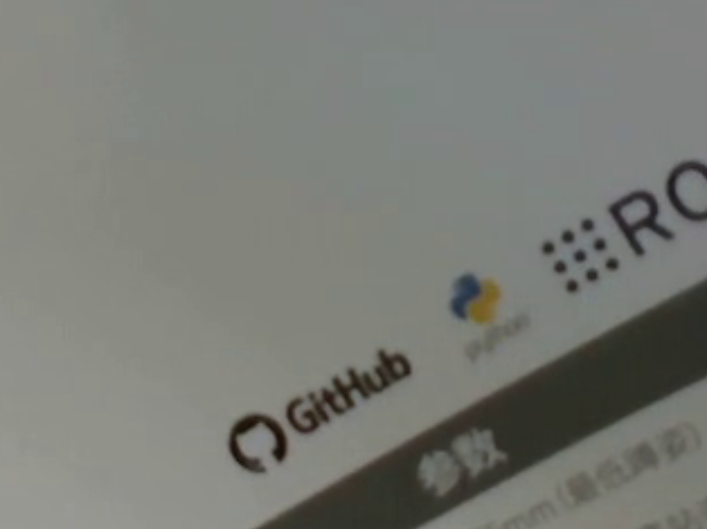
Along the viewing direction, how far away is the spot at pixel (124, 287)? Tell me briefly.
The spot at pixel (124, 287) sits 0.119 m from the camera.
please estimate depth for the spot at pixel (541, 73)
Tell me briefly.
The z-distance from the camera to the spot at pixel (541, 73) is 0.115 m.
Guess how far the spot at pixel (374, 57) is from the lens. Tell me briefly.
In this image, the depth of the spot at pixel (374, 57) is roughly 0.115 m.
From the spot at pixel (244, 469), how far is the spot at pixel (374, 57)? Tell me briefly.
Going straight from the spot at pixel (244, 469) to the spot at pixel (374, 57) covers 0.038 m.
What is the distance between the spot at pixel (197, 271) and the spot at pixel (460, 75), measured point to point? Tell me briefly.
Going straight from the spot at pixel (197, 271) to the spot at pixel (460, 75) covers 0.028 m.
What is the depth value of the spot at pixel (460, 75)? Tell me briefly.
The distance from the camera to the spot at pixel (460, 75) is 0.115 m.
